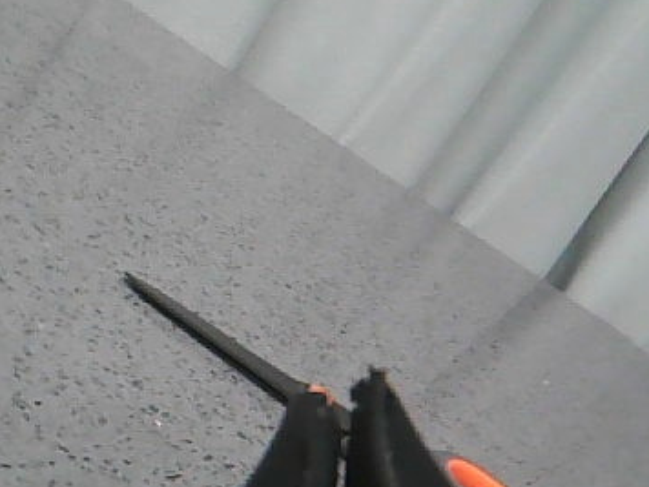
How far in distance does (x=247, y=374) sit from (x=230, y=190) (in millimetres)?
154

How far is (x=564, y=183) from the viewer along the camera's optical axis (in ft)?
2.20

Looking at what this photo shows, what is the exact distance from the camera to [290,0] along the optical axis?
2.042 ft

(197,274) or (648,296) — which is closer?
(197,274)

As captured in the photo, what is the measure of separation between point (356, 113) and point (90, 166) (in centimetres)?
29.7

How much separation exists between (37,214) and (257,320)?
94mm

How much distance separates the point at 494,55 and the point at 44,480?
48.6 centimetres

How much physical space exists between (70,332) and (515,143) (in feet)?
1.48

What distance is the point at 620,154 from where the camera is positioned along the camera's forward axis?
67.2cm

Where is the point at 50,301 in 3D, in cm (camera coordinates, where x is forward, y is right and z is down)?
(28.2, -8.5, 1.8)

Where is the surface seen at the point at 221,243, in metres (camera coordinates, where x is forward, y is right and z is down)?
(0.395, -0.045, 0.000)

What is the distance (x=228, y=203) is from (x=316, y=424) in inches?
13.40

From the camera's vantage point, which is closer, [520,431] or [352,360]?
[352,360]

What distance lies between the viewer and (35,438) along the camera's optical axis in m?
0.23

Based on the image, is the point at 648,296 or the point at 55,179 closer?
the point at 55,179

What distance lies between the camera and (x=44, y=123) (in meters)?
0.38

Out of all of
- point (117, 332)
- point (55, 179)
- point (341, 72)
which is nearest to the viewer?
point (117, 332)

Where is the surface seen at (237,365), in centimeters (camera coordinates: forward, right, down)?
(32.1, -3.0, 4.3)

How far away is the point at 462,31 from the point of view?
606 millimetres

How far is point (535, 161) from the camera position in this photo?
0.65 m

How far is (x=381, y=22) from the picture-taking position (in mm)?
618

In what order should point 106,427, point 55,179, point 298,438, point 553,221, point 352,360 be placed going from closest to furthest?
point 298,438 → point 106,427 → point 55,179 → point 352,360 → point 553,221

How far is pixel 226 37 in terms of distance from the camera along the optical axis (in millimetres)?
615
